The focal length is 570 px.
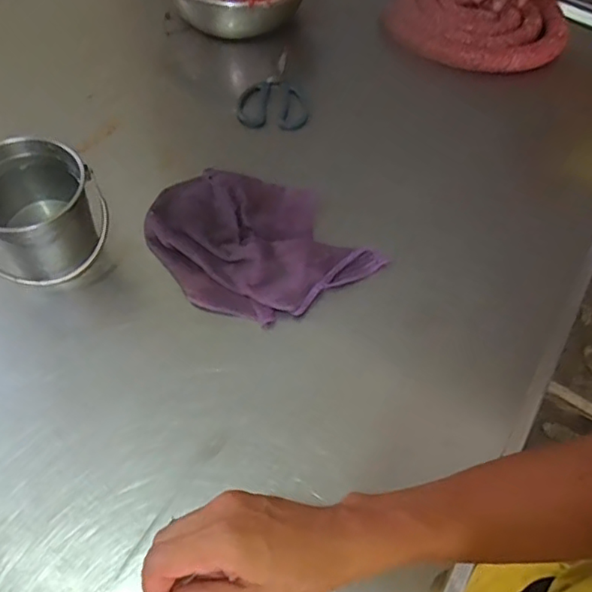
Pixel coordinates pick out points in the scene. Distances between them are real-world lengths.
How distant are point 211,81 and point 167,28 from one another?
11.9 centimetres

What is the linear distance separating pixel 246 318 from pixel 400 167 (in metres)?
0.951

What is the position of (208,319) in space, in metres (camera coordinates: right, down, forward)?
(-0.108, 0.029, 0.697)

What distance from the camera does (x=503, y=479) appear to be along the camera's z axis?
392 mm

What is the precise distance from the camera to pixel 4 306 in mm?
702

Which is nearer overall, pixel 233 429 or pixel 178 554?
pixel 178 554

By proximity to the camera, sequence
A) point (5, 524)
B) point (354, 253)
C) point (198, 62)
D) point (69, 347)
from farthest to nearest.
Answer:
point (198, 62)
point (354, 253)
point (69, 347)
point (5, 524)

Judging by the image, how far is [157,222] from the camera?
0.750 meters

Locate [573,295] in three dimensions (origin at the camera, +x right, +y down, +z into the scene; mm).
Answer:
(823, -1, 1679)

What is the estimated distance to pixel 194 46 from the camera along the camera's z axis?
99.8cm

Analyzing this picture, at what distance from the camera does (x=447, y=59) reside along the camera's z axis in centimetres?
92.6

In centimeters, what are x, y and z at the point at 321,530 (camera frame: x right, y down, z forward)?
(1.7, 15.2, 36.7)

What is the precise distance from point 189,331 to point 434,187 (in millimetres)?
1026

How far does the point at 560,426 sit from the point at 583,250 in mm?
495

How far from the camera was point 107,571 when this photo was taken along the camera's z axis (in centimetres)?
55.7

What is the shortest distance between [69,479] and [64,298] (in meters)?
0.228

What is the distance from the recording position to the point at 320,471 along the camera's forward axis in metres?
0.615

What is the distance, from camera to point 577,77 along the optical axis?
3.512 ft

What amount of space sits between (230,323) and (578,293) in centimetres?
133.8

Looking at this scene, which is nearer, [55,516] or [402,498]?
[402,498]

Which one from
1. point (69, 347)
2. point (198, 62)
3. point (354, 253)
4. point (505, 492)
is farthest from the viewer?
point (198, 62)

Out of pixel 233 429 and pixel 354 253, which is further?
pixel 354 253

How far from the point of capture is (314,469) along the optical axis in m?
0.616
